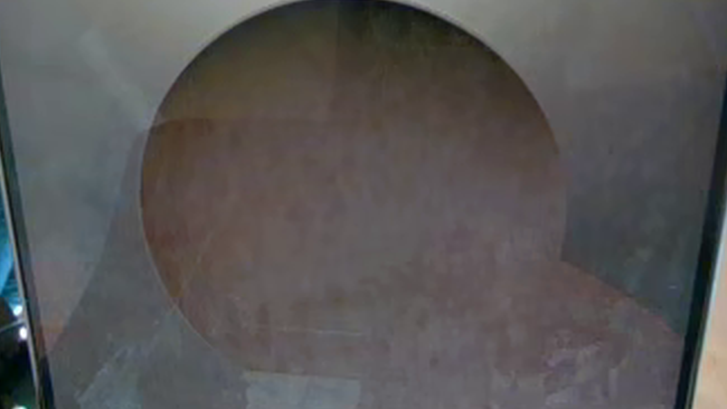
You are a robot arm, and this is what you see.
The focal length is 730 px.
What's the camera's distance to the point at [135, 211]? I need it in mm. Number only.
79

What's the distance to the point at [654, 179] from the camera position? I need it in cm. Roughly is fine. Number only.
8

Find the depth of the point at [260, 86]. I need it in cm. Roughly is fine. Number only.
7

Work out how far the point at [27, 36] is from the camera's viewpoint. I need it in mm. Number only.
73

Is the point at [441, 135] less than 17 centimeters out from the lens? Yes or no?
yes

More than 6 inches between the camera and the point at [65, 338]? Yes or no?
no

